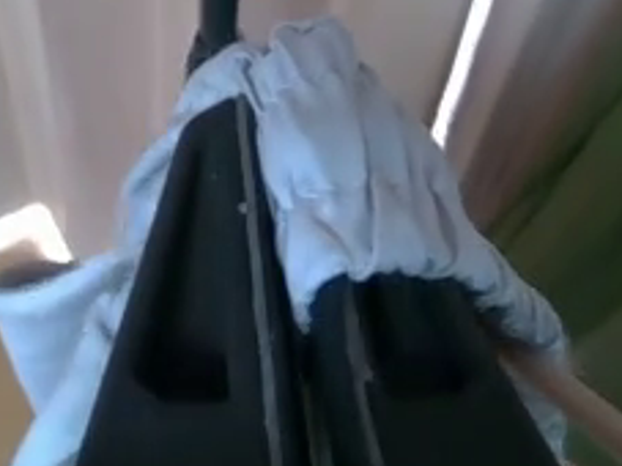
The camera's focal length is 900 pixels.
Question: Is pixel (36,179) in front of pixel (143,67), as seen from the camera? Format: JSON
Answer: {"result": false}

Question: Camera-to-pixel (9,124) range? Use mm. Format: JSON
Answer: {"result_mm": 973}

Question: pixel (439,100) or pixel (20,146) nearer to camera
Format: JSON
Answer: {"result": "pixel (439,100)"}

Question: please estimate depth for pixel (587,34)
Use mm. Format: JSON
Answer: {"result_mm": 629}

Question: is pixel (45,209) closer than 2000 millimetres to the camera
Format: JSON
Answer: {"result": true}

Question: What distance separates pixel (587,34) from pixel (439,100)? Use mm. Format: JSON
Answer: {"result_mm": 139}

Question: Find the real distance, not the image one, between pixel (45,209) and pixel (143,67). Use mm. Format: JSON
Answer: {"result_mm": 378}

